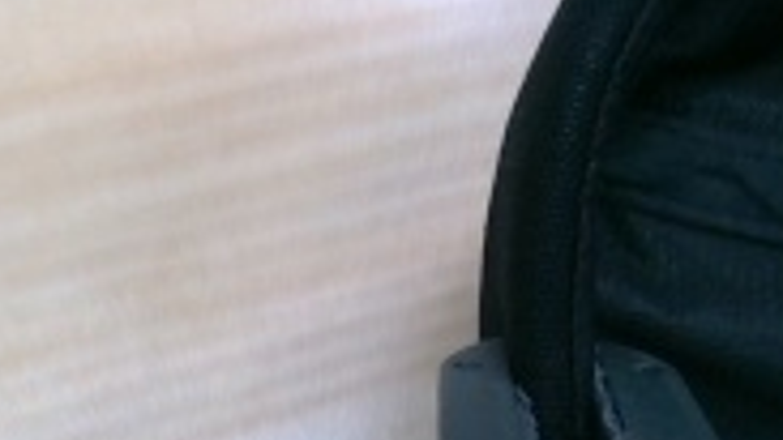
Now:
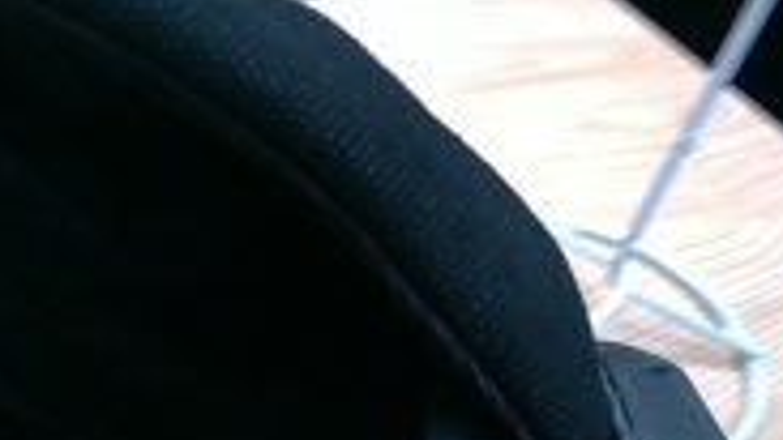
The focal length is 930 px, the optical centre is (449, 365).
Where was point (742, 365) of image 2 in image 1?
out of view
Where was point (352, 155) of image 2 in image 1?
moved
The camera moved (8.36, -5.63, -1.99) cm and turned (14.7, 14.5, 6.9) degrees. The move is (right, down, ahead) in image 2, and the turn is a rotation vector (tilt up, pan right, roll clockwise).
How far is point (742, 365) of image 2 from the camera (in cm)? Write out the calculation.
Same point in image 1: out of view, so can't triangulate
Depth ≈ 38.0 cm
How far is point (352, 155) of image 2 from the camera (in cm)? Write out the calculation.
Same point in image 1: it moved, so can't triangulate
Depth ≈ 7.9 cm
